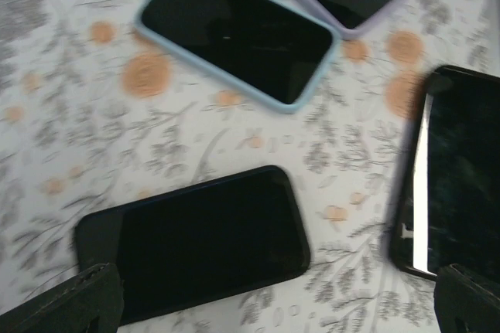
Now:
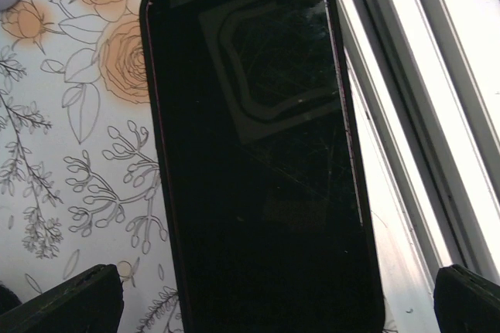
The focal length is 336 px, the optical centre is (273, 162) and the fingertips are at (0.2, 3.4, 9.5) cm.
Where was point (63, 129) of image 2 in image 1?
[352, 110]
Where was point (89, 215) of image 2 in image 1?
[348, 160]
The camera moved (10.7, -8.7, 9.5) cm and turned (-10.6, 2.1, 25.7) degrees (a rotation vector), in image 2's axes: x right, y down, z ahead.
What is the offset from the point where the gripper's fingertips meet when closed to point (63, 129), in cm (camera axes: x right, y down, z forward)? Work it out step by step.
Same point in image 1: (352, 110)
Lens distortion: small
Corrected for the turn = (352, 110) rotated by (10.6, -2.1, -25.7) degrees = (298, 18)
Shift in x = 298 − 63 = 235 px
Pixels from centre = 298 − 273 = 25 px
Depth = (focal length × move right − pixels from centre × move ahead) / shift = (336 × 10.7 − 25 × 9.5) / 235 = (3595.2 − 237.5) / 235 = 3357.7 / 235 = 14.3 cm
Right of the camera = (x − centre x) × depth / focal length = (63 − 273) × 14.3 / 336 = -8.9 cm
Down from the camera = (y − centre y) × depth / focal length = (129 − 162) × 14.3 / 336 = -1.4 cm
From the fingertips = (right, down, depth) − fingertips = (-8.9, -1.4, 14.3) − (0.2, 3.4, 9.5) = (-9.1, -4.8, 4.8) cm
Between the fingers? no
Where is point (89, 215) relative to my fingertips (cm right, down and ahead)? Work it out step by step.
Same point in image 1: (348, 160)
Lens distortion: small
Corrected for the turn = (348, 160) rotated by (10.6, -2.1, -25.7) degrees = (315, 69)
Shift in x = 315 − 89 = 226 px
Pixels from centre = 315 − 273 = 42 px
Depth = (focal length × move right − pixels from centre × move ahead) / shift = (336 × 10.7 − 42 × 9.5) / 226 = (3595.2 − 399) / 226 = 3196.2 / 226 = 14.1 cm
Right of the camera = (x − centre x) × depth / focal length = (89 − 273) × 14.1 / 336 = -7.7 cm
Down from the camera = (y − centre y) × depth / focal length = (215 − 162) × 14.1 / 336 = 2.2 cm
From the fingertips = (right, down, depth) − fingertips = (-7.7, 2.2, 14.1) − (0.2, 3.4, 9.5) = (-7.9, -1.2, 4.6) cm
Between the fingers? no
